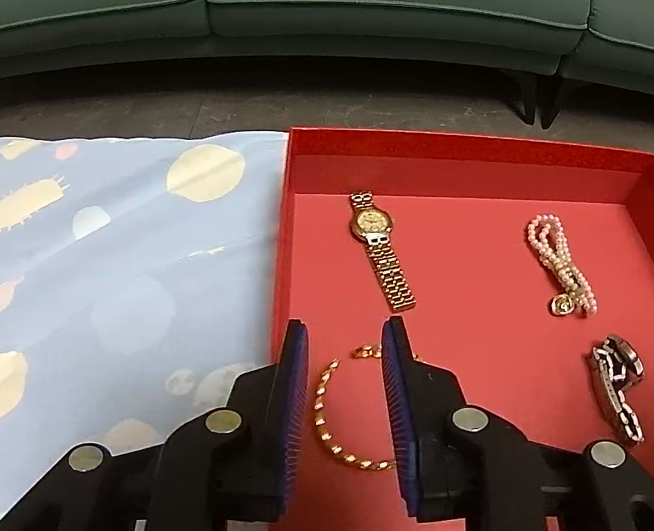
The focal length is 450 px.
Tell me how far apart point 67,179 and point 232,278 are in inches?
5.64

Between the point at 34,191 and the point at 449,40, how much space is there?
712 millimetres

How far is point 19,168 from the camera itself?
0.273m

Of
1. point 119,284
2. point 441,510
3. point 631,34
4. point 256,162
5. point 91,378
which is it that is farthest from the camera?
point 631,34

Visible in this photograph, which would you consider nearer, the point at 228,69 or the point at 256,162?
the point at 256,162

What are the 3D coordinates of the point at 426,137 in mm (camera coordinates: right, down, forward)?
(53, -68, 232)

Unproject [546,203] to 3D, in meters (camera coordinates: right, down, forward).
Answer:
(0.142, -0.038, 0.268)

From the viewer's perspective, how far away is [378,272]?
23.3 centimetres

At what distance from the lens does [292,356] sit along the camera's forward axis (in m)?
0.106

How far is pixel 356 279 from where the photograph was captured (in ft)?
0.764

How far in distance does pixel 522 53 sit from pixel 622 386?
76.0cm

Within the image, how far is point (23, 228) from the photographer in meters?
0.239

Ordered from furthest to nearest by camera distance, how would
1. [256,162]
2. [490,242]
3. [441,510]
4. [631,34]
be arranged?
1. [631,34]
2. [256,162]
3. [490,242]
4. [441,510]

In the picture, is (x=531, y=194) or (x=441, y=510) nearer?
(x=441, y=510)

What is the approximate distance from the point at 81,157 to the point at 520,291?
0.294 meters

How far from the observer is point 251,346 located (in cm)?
21.1

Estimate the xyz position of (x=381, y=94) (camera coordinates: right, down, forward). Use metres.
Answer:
(0.123, -0.387, 0.978)

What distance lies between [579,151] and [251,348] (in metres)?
0.217

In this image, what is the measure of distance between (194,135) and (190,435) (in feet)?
2.934

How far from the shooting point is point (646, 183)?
9.67 inches

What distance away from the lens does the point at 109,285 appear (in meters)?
0.223

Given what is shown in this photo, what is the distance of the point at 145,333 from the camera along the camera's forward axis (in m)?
0.210

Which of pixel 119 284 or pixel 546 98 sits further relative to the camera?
pixel 546 98
